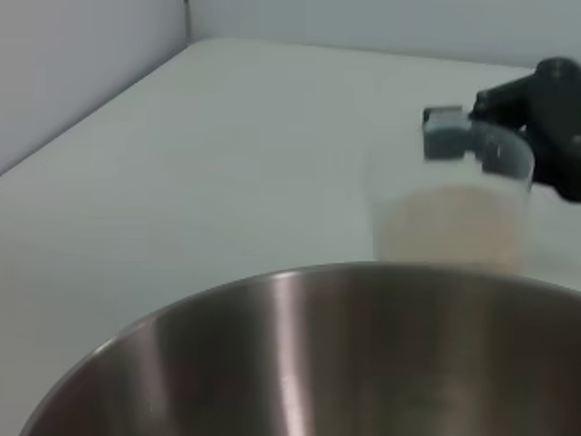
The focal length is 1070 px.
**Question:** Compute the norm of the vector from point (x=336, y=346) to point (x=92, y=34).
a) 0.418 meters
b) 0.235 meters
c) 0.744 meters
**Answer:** a

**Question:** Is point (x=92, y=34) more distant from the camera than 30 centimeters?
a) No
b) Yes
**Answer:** b

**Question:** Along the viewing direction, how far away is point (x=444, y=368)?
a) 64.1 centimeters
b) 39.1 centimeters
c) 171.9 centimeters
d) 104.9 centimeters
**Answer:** b

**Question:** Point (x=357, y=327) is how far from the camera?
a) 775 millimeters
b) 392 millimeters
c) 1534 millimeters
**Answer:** b

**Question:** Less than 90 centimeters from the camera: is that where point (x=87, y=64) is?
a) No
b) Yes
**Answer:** b

